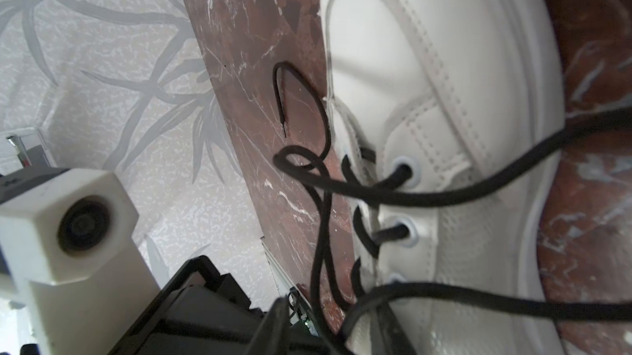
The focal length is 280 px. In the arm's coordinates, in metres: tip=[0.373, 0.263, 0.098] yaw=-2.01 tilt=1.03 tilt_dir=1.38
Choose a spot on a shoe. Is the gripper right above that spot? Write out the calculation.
Shoe: pixel (444, 67)
Spot straight below the gripper: (368, 278)
Gap right in the picture: about -0.007 m, after correcting for the viewing angle (in raw pixels, the point is right of the landing spot)
Gap up in the picture: about 0.069 m
Picture right, in the arm's axes = (cos(yaw), sin(yaw)) = (cos(-2.01), sin(-2.01)) = (-0.425, -0.905)
Picture up, in the arm's axes = (-sin(yaw), cos(yaw)) = (0.905, -0.425)
Move = gap right * picture right + gap up * picture up = -0.007 * (-0.425, -0.905) + 0.069 * (0.905, -0.425) = (0.065, -0.023) m
Goal = tip + move = (0.373, 0.263) + (0.065, -0.023) = (0.438, 0.240) m
Length of the move = sqrt(0.065^2 + (-0.023)^2) = 0.069 m
Lined up (within 0.02 m)? 0.069 >= 0.02, so no
